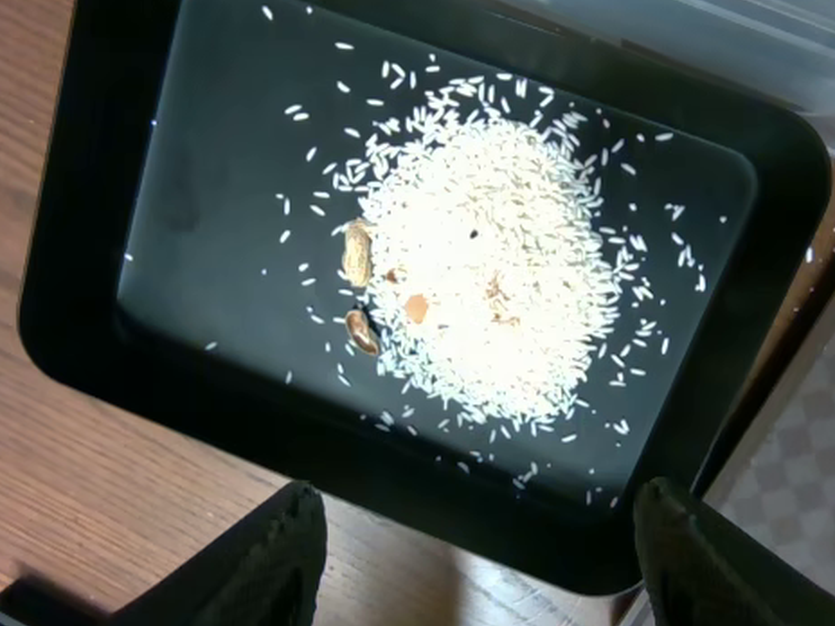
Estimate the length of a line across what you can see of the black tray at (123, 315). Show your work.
True span ≈ 27.6 cm
Opposite edges: (60, 108), (743, 376)
Apparent span = sqrt((743 - 60)^2 + (376 - 108)^2) = 734 px
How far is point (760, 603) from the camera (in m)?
0.058
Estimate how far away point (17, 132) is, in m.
0.268
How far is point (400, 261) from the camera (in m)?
0.248
